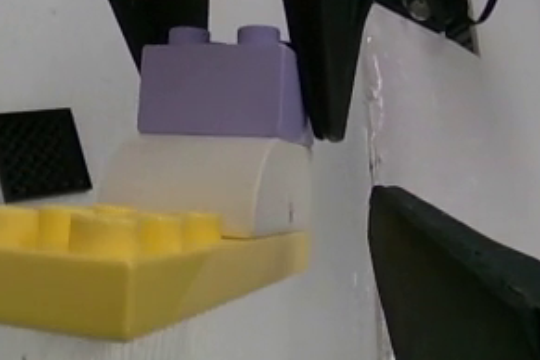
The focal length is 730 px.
Give me the width of the purple brick located at (205, 86), please. (Unit: cm) Answer in JSON.

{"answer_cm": 1.9}

How far away does the yellow brick located at (101, 271) sit from the point where this was shot, in cm? Answer in JSON.

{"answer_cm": 8.3}

Tell me how long the purple brick located at (205, 86) is, end to end. (Unit: cm) Answer in JSON.

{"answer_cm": 3.3}

What's the distance from my viewpoint to the purple brick located at (205, 86), in cm? Answer in JSON.

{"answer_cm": 15.0}

